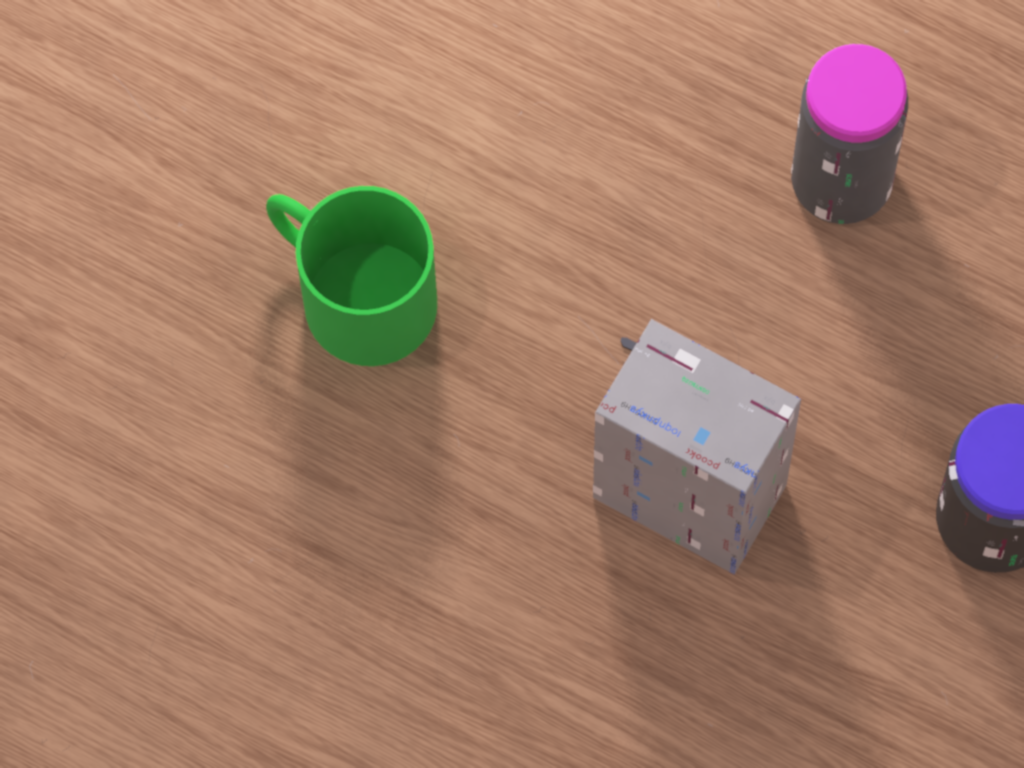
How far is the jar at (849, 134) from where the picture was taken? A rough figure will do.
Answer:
2.6 m.
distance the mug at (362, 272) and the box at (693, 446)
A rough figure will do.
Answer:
0.3 m.
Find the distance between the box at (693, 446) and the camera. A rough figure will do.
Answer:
2.5 m.
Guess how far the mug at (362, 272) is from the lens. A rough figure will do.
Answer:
2.7 m.
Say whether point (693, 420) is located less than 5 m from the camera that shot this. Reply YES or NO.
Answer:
YES.
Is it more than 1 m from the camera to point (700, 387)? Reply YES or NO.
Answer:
YES.
